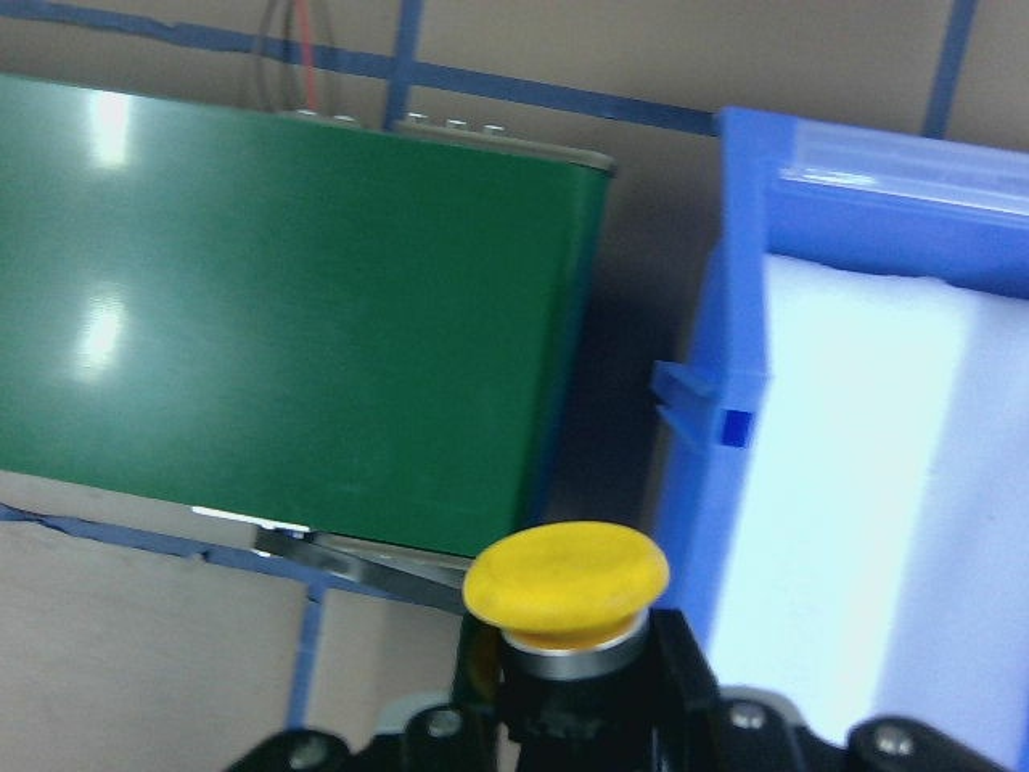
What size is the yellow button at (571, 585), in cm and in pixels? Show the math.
Real size ≈ 4.0 cm
Edges: (463, 585), (664, 585)
Size in pixels = 664 - 463 = 201 px
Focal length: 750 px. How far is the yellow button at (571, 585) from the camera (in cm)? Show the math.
Distance = focal length * real size / size in pixels = 750 * 4.0 / 201 = 14.9 cm
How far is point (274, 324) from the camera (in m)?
0.280
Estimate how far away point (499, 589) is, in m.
0.146
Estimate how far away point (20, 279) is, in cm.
28.3
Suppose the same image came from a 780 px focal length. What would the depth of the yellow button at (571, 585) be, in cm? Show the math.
Distance = focal length * real size / size in pixels = 780 * 4.0 / 201 = 15.5 cm
